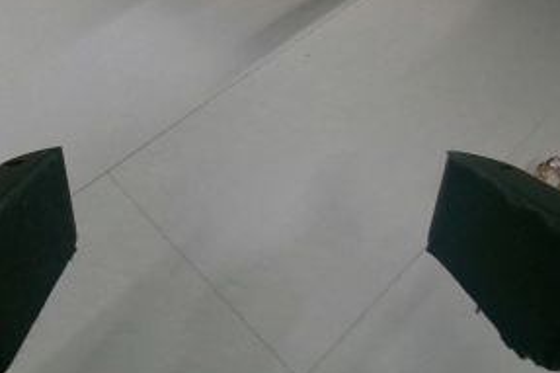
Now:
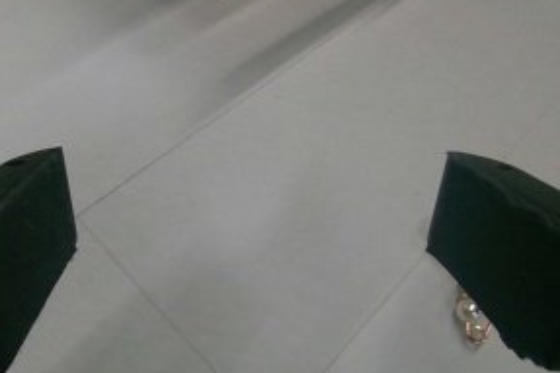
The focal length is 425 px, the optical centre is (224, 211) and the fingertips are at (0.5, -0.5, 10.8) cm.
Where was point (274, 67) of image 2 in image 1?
[303, 26]
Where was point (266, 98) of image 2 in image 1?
[295, 57]
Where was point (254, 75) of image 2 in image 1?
[284, 33]
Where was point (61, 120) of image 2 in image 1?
[89, 79]
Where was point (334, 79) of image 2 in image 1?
[365, 38]
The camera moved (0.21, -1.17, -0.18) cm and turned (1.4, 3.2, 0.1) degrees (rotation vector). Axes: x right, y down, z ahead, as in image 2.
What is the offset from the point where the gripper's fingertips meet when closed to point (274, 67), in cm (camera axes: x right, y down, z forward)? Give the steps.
Match in image 1: (303, 26)
Lens distortion: small
Corrected for the turn = (303, 26) rotated by (-1.4, -3.2, -0.1) degrees = (278, 40)
Disparity in y = 40 − 67 = -27 px
Pixels from centre = 40 − 211 = -171 px
Depth = (focal length × move down − pixels from centre × move ahead) ÷ disparity = (425 × (-1.17) − (-171) × (-0.18)) ÷ (-27) = (-497.25 − 30.78) ÷ (-27) = -528.03 ÷ (-27) = 19.6 cm
Right of the camera = (x − centre x) × depth ÷ focal length = (274 − 224) × 19.6 ÷ 425 = 2.3 cm
Down from the camera = (y − centre y) × depth ÷ focal length = (67 − 211) × 19.6 ÷ 425 = -6.6 cm
From the fingertips = (right, down, depth) − fingertips = (2.3, -6.6, 19.6) − (0.5, -0.5, 10.8) = (1.8, -6.1, 8.8) cm
Between the fingers? no
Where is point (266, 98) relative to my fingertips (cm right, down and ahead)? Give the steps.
Match in image 1: (295, 57)
Lens distortion: small
Corrected for the turn = (295, 57) rotated by (-1.4, -3.2, -0.1) degrees = (270, 70)
Disparity in y = 70 − 98 = -28 px
Pixels from centre = 70 − 211 = -141 px
Depth = (focal length × move down − pixels from centre × move ahead) ÷ disparity = (425 × (-1.17) − (-141) × (-0.18)) ÷ (-28) = (-497.25 − 25.38) ÷ (-28) = -522.63 ÷ (-28) = 18.7 cm
Right of the camera = (x − centre x) × depth ÷ focal length = (266 − 224) × 18.7 ÷ 425 = 1.8 cm
Down from the camera = (y − centre y) × depth ÷ focal length = (98 − 211) × 18.7 ÷ 425 = -5.0 cm
From the fingertips = (right, down, depth) − fingertips = (1.8, -5.0, 18.7) − (0.5, -0.5, 10.8) = (1.3, -4.5, 7.9) cm
Between the fingers? no
